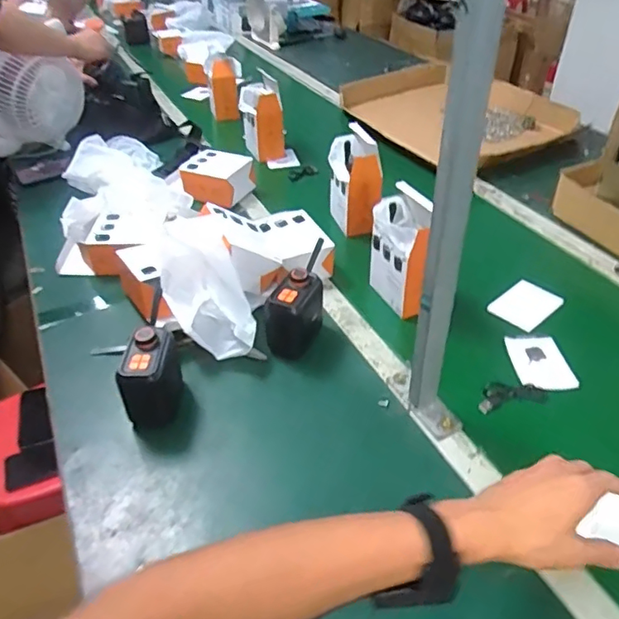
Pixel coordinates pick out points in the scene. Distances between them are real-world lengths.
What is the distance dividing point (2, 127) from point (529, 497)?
3.944ft

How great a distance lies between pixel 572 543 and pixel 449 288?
25.2cm

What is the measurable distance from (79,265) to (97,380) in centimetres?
25.5

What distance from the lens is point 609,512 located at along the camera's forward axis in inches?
22.03

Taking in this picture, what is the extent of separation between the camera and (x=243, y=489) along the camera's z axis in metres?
0.58

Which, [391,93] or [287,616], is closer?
[287,616]

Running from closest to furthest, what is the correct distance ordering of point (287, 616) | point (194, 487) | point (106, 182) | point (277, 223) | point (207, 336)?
point (287, 616), point (194, 487), point (207, 336), point (277, 223), point (106, 182)

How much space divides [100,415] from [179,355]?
0.395 feet

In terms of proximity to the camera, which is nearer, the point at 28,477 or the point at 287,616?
the point at 287,616

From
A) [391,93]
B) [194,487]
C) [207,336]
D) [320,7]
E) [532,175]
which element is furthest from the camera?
[320,7]

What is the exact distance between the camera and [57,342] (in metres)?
0.76

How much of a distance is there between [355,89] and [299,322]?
931 millimetres

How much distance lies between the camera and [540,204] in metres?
1.02

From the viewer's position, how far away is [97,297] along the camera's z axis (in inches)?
33.43

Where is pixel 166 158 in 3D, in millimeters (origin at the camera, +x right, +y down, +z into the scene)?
(-310, -328, 1182)

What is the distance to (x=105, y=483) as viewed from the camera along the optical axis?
1.903ft

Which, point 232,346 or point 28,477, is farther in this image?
point 28,477

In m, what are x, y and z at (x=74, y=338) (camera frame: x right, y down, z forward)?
(-0.331, 0.040, 0.768)

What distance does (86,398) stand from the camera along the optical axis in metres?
0.68

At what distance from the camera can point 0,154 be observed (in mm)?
1154

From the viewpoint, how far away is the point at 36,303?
810mm

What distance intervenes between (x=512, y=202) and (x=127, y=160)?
0.74 metres

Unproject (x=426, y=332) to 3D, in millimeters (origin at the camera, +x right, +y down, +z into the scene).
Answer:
(126, 25, 586)
